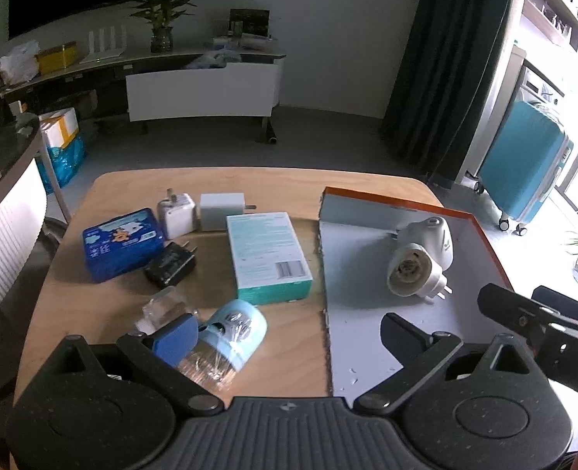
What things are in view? Wooden table, open box, small blue and grey items, black gripper, plant, another table
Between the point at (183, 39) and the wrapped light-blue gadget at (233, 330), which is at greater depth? point at (183, 39)
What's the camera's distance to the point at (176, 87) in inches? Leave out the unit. 36.1
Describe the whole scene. Several small items, some blue and some pale grey, sit on a wooden tabletop beside an open box with a pale item inside. Black gripper fingers come in from the bottom and right edges. Behind the table are a grey floor, a dark hanging panel or cloth, and another table with a plant on it.
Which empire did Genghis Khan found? The Mongol Empire
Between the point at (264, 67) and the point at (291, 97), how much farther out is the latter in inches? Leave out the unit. 20.7
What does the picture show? A black gripper reaches over a wooden table holding assorted small objects and an open box with a light grey interior.
